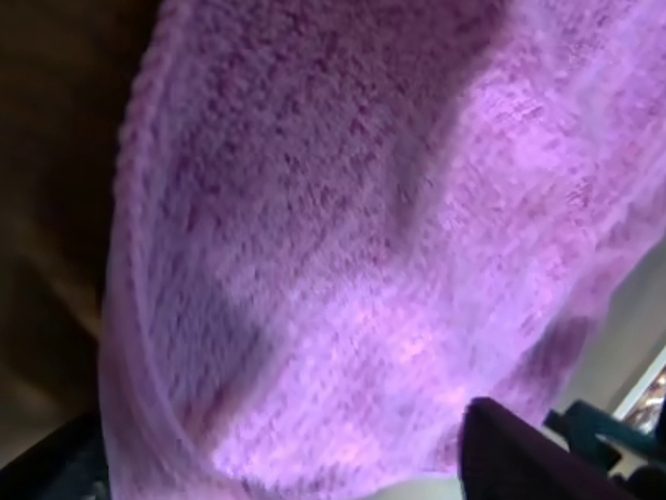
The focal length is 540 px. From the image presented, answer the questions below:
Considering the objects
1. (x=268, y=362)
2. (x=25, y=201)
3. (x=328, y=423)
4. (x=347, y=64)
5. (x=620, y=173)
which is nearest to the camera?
(x=25, y=201)

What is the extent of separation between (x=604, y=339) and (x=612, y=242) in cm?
25.3

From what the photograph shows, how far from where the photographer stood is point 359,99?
0.093 metres

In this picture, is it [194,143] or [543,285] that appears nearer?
[194,143]

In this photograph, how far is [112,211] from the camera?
0.244 ft

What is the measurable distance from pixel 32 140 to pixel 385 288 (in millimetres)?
88

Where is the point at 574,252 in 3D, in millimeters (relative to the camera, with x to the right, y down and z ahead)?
(91, 1, 212)

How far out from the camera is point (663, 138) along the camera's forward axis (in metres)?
0.213

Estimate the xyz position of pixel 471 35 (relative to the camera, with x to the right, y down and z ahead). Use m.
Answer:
(0.025, -0.040, 0.101)

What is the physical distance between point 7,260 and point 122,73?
3.0cm

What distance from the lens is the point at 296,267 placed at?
0.106m

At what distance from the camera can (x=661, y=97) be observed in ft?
0.609

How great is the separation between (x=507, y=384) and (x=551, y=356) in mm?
31

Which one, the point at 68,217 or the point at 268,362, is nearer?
the point at 68,217

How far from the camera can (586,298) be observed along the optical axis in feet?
0.876

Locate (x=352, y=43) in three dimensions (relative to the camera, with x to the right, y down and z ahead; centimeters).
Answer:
(0.3, -3.3, 8.6)

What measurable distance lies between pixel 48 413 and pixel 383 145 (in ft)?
0.253

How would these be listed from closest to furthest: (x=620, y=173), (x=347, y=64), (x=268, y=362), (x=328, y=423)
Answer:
(x=347, y=64)
(x=268, y=362)
(x=328, y=423)
(x=620, y=173)

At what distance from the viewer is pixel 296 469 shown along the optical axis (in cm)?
15.3

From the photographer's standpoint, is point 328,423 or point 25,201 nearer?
point 25,201

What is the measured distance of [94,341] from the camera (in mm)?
86

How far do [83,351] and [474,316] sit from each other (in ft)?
0.429

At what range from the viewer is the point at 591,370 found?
0.517 m
